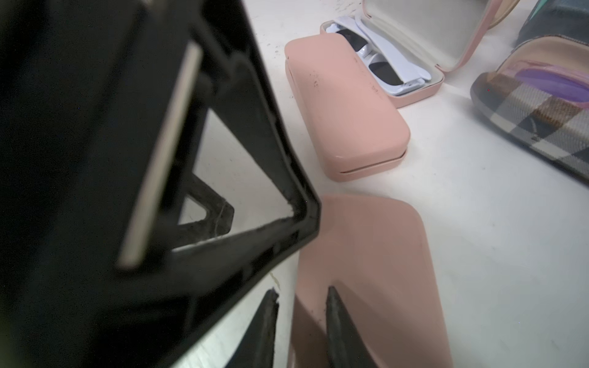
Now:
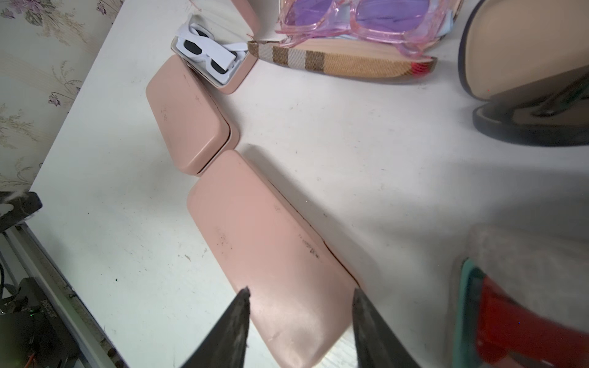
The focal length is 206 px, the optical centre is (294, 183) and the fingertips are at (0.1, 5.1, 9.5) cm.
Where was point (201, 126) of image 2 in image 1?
[380, 124]
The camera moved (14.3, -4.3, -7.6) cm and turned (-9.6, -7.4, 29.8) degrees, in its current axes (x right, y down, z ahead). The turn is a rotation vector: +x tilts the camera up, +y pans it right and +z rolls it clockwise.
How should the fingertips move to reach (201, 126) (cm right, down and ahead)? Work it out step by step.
In image 1: (380, 124)
Lens distortion: small
With the camera's turn undone = (380, 124) rotated by (9.6, 7.4, -29.8) degrees = (364, 33)
Disparity in x = 364 − 201 = 163 px
Pixels from centre = 364 − 294 = 70 px
Depth = (focal length × move right − pixels from centre × move ahead) / disparity = (206 × 14.3 − 70 × (-7.6)) / 163 = (2945.8 − (-532)) / 163 = 3477.8 / 163 = 21.3 cm
Right of the camera ≈ -9.7 cm
Down from the camera ≈ -5.4 cm
From the fingertips = (right, down, depth) − fingertips = (-9.7, -5.4, 21.3) − (0.1, 5.1, 9.5) = (-9.8, -10.5, 11.8) cm
Between the fingers? no
